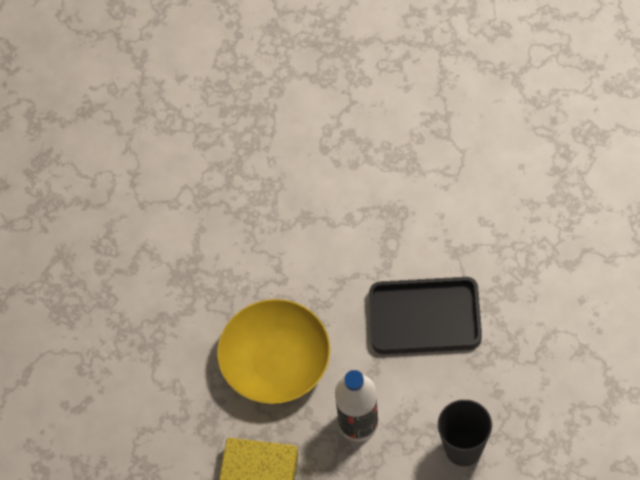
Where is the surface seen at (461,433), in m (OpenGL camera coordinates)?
(0.227, -0.311, -3.019)

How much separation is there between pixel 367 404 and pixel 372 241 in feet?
1.233

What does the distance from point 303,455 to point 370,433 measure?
0.114m

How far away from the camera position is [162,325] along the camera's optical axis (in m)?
3.136

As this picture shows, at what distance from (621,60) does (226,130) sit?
70.7 cm

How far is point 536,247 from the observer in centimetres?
316.2

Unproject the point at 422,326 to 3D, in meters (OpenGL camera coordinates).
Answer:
(0.170, -0.143, -3.106)

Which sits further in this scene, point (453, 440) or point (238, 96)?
point (238, 96)

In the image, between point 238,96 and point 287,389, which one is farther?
point 238,96

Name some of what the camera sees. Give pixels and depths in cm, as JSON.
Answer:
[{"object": "tray", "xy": [425, 315], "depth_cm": 311.5}, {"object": "bowl", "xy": [273, 351], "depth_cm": 310.0}]

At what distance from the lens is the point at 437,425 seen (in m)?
2.915

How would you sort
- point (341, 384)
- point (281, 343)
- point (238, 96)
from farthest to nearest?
point (238, 96) > point (281, 343) > point (341, 384)

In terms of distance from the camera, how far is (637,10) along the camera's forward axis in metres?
3.358

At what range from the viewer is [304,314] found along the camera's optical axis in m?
3.092

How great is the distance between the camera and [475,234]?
3.179 meters

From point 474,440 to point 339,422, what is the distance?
21.9 cm

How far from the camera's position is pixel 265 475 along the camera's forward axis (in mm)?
2969

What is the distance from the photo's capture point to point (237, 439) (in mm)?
2999
